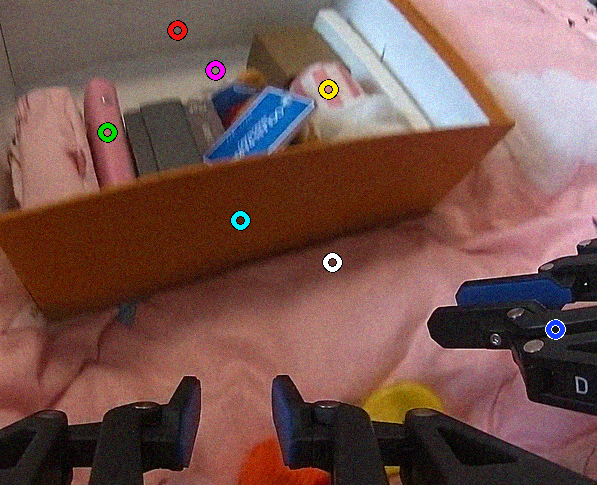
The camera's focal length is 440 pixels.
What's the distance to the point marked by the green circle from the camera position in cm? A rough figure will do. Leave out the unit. 20
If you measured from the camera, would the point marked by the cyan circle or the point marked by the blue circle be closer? point marked by the blue circle
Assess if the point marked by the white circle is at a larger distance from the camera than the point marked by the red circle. No.
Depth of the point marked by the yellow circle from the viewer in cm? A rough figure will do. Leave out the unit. 27
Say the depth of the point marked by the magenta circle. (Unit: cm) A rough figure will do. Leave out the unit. 32
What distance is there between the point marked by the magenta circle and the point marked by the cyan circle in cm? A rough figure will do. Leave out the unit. 19
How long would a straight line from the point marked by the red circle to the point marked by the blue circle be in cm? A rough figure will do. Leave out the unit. 32
